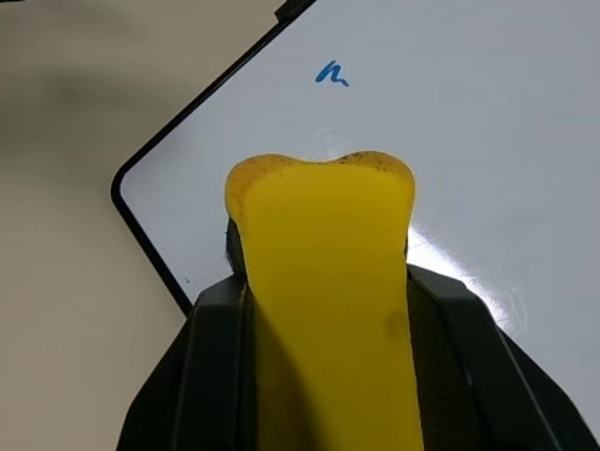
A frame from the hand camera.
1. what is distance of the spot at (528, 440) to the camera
Depth: 61 mm.
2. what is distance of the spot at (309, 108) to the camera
Depth: 197 mm.
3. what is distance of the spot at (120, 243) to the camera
Depth: 206 mm.
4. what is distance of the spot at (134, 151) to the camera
Depth: 215 mm.
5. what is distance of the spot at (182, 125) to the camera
Depth: 212 mm.
